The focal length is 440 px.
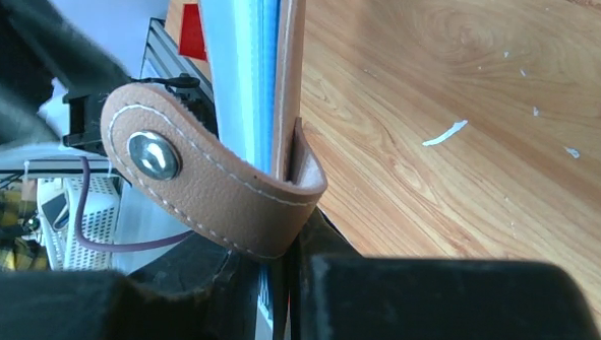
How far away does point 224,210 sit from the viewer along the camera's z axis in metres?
0.076

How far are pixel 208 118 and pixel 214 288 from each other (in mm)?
462

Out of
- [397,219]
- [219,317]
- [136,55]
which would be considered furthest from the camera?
[136,55]

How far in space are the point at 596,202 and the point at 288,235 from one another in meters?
0.174

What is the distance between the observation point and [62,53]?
0.214 metres

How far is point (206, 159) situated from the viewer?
0.232 feet

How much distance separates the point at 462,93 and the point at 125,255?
0.796 metres

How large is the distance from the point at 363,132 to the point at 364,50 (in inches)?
2.37

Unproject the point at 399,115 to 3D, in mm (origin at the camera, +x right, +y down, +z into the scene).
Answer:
(65, -37, 289)

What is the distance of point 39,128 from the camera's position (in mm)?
181

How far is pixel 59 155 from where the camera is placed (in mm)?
783

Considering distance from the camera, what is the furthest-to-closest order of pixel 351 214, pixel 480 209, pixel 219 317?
pixel 351 214 → pixel 480 209 → pixel 219 317

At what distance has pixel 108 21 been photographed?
698mm

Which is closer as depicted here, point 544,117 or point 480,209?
point 544,117

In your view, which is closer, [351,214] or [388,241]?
[388,241]

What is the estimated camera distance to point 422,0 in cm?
27.0

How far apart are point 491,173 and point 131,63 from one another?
27.17 inches

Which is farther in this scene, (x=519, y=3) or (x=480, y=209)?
(x=480, y=209)

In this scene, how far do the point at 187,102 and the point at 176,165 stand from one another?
1.624ft

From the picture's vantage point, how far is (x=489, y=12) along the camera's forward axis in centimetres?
23.4

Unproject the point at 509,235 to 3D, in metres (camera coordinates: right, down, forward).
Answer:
(0.109, 0.034, 0.230)

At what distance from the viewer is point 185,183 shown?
0.241ft

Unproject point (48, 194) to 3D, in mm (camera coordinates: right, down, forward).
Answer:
(-611, 59, 1046)
